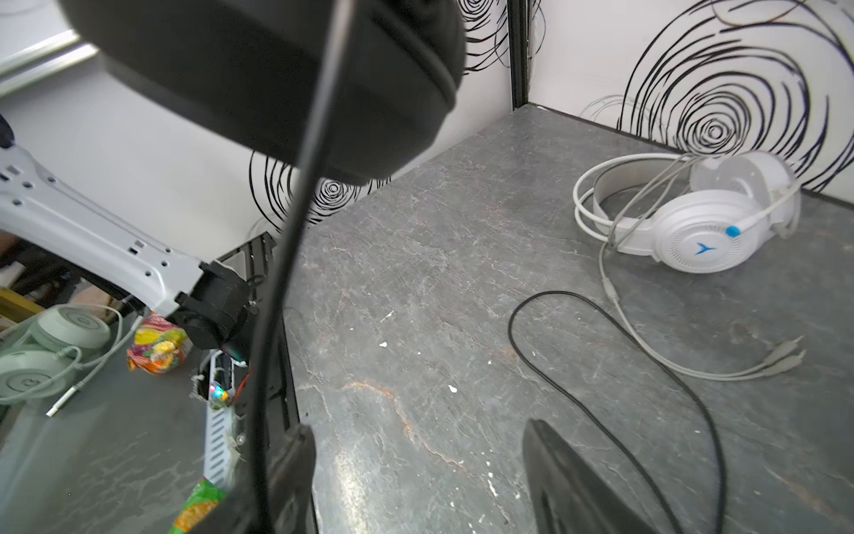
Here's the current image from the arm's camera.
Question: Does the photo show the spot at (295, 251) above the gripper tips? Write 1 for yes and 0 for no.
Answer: 1

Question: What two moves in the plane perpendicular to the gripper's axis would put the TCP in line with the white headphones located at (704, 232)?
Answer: 0.307m right; 0.025m down

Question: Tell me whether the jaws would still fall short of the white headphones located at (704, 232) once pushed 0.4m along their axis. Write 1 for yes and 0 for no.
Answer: 0

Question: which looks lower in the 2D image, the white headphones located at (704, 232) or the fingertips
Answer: the fingertips

